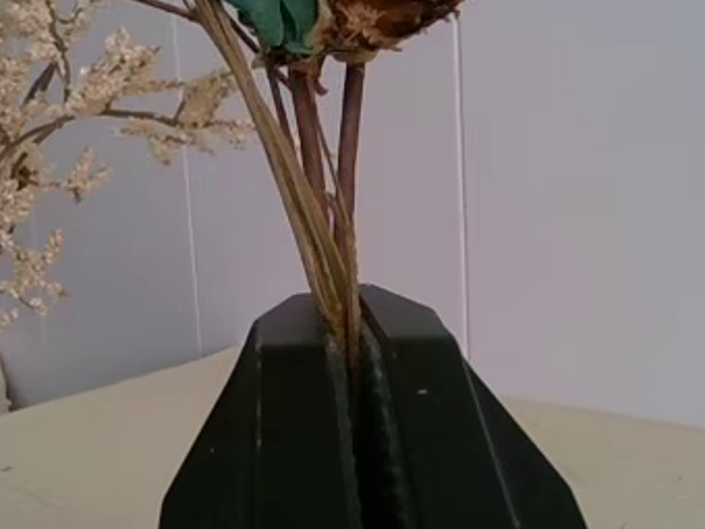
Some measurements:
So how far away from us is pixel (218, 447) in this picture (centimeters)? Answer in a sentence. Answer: Along the camera's viewing axis, pixel (218, 447) is 7 centimeters out.
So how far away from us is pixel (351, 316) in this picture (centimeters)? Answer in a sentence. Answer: Seen from the camera, pixel (351, 316) lies at a depth of 9 centimeters.
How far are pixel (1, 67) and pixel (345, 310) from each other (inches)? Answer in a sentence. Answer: The distance from pixel (1, 67) to pixel (345, 310) is 5 inches.
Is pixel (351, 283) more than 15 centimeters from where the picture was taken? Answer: no
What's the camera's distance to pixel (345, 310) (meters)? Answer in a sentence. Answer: The estimated depth of pixel (345, 310) from the camera is 0.09 meters.
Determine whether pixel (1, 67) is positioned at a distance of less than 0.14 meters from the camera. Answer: no
